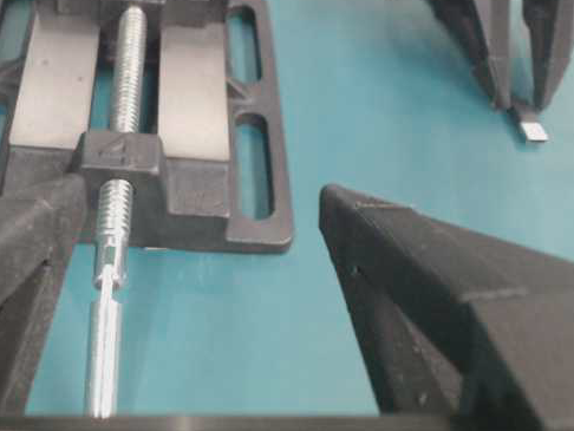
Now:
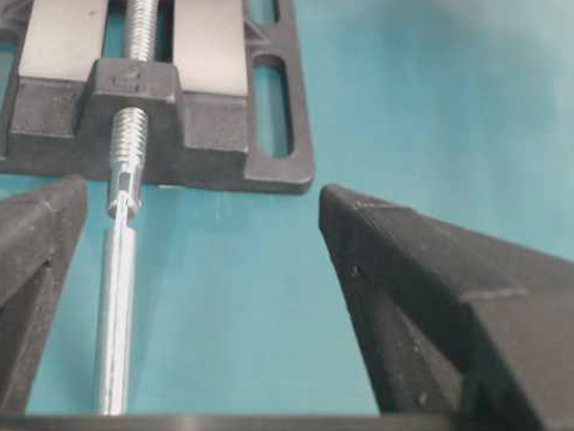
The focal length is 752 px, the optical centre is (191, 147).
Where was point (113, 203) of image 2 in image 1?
[99, 277]
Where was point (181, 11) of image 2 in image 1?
[165, 75]
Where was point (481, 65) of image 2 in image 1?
[456, 119]
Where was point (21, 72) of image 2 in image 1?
[12, 140]
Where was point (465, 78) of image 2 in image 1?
[441, 132]
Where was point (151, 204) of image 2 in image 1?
[137, 268]
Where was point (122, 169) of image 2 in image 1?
[107, 242]
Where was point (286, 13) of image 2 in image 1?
[268, 70]
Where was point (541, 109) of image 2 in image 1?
[514, 162]
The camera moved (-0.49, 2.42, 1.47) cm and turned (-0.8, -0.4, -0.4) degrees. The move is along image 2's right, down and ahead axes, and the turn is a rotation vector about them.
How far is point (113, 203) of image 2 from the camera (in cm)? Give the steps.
Same point in image 1: (99, 277)
Lens distortion: small
Without the rotation = (99, 277) rotated by (0.8, 0.4, 0.4) degrees = (104, 265)
Disparity in y = 265 - 203 = 62 px
Pixels from centre = 265 - 147 = 118 px
Depth = (focal length * move down - pixels from centre * move ahead) / disparity = (752 * 2.42 - 118 * 1.47) / 62 = (1819.84 - 173.46) / 62 = 1646.38 / 62 = 26.6 cm
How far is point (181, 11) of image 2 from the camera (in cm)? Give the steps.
Same point in image 1: (165, 75)
Lens distortion: small
Without the rotation = (165, 75) rotated by (0.8, 0.4, 0.4) degrees = (171, 64)
Disparity in y = 64 - 11 = 53 px
Pixels from centre = 64 - 147 = -83 px
Depth = (focal length * move down - pixels from centre * move ahead) / disparity = (752 * 2.42 - (-83) * 1.47) / 53 = (1819.84 - (-122.01)) / 53 = 1941.85 / 53 = 36.6 cm
